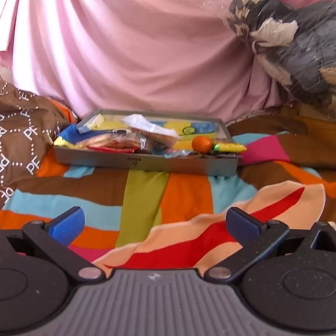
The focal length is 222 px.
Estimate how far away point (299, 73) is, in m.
0.382
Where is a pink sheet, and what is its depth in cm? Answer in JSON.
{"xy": [129, 37], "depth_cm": 58.5}
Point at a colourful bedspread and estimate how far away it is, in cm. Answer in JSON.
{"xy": [153, 196], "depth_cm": 34.4}
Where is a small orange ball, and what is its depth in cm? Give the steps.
Position in the image: (201, 144)
Endpoints: (193, 139), (211, 148)
Size in the image = sqrt((211 - 193)^2 + (148 - 139)^2) = 20 px
Physical size: about 3.6 cm
Depth = focal length * physical size / size in the image = 222 * 3.6 / 20 = 40.0 cm
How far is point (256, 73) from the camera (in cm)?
60.9
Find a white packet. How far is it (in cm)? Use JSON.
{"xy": [150, 127], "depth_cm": 36.6}
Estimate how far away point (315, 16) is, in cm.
29.3
